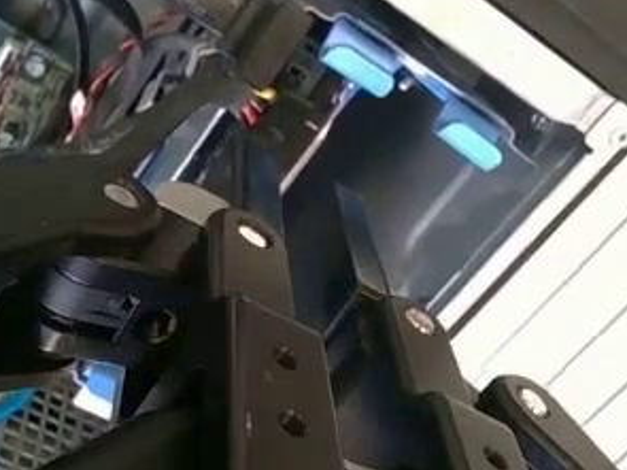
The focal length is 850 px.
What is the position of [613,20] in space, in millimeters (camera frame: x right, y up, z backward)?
(59, 42, -170)

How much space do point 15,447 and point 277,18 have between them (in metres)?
0.187

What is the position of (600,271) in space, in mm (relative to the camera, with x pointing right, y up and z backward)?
(136, -17, -411)

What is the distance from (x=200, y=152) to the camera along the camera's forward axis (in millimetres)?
200

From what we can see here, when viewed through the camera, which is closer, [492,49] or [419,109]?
[492,49]

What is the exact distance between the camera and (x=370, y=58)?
0.581ft

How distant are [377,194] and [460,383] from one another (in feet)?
0.496

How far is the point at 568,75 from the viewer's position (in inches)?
6.91

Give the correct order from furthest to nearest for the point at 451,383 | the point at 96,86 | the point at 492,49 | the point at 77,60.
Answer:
1. the point at 77,60
2. the point at 96,86
3. the point at 492,49
4. the point at 451,383

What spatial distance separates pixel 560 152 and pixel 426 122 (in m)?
0.071

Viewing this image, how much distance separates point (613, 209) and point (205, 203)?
30.5cm

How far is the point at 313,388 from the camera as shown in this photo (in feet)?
0.305

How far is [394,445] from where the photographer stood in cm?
10.6

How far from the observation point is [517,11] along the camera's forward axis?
16.7 centimetres

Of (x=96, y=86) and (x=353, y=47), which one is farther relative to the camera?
(x=96, y=86)

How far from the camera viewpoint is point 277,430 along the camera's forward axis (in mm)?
83

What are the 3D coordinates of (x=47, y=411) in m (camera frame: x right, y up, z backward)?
(-0.091, -0.060, -0.283)

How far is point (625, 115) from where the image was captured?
18.2 cm

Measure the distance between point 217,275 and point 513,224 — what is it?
110mm

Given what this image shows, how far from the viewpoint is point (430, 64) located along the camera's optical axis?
184 mm

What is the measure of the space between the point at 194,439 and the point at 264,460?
11mm

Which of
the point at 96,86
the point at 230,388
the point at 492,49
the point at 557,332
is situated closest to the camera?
the point at 230,388

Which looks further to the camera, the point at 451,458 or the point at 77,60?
the point at 77,60
